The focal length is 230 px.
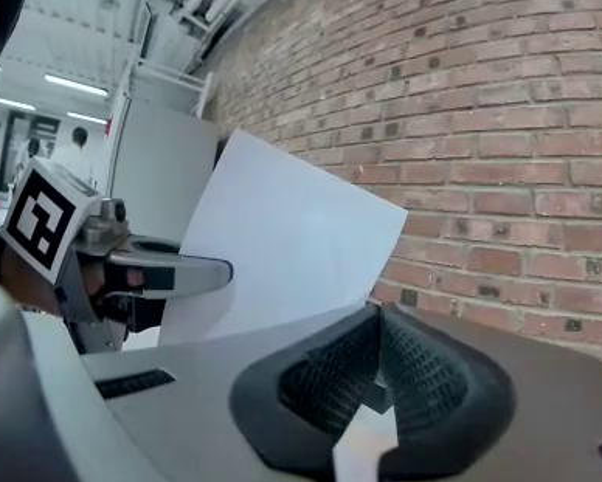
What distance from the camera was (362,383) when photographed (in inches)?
4.07

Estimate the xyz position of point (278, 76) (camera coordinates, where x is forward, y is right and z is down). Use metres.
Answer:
(0.992, -0.156, -0.781)

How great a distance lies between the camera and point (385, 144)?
0.546 metres

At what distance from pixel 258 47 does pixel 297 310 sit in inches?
65.15

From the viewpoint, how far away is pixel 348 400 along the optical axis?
98 mm

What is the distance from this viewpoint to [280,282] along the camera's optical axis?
0.242 meters

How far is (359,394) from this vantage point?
103 millimetres

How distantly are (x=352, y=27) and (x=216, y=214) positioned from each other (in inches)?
34.65

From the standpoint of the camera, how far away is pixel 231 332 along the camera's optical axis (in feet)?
0.813

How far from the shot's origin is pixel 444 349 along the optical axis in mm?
69

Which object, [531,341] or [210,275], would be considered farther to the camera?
[531,341]

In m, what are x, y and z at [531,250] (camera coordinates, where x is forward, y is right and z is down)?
(0.305, 0.420, 0.043)

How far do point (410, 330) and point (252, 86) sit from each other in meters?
1.502

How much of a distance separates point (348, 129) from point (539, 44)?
1.871 feet

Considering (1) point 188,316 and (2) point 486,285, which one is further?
(2) point 486,285

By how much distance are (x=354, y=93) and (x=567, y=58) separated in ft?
1.956

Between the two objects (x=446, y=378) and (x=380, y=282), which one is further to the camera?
(x=380, y=282)

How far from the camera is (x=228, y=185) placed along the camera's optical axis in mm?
226

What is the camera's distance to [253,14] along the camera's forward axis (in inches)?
56.49

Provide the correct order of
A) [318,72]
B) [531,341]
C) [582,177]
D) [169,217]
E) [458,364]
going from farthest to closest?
[169,217], [318,72], [531,341], [582,177], [458,364]

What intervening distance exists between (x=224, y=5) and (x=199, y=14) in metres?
0.480

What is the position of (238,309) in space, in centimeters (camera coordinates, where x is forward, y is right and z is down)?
(24.5, -6.3, 6.8)

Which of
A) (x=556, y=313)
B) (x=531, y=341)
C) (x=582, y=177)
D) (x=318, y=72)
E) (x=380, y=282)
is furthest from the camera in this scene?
(x=318, y=72)
